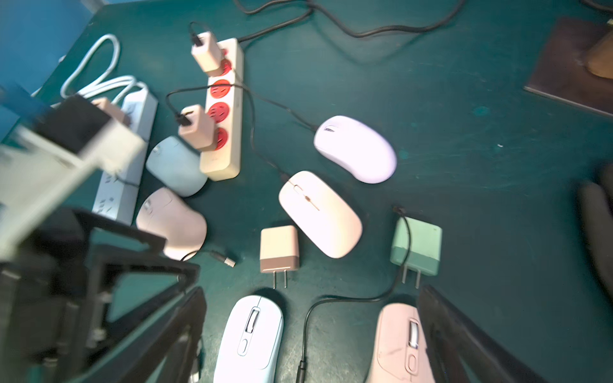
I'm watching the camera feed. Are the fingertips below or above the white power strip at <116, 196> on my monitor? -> below
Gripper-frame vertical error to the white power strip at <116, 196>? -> down 69 mm
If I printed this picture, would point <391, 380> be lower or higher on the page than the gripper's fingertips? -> lower
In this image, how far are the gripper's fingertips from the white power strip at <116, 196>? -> approximately 358 mm
